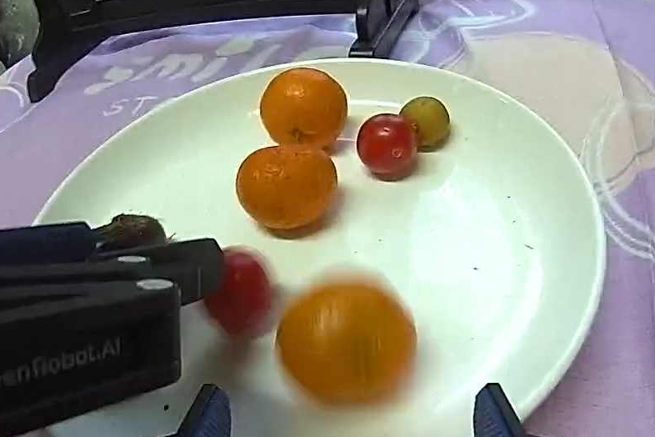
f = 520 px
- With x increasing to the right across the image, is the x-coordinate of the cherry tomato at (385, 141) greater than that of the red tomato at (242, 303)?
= yes
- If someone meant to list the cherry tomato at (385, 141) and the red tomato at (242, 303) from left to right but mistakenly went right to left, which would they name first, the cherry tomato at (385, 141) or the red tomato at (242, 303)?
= the cherry tomato
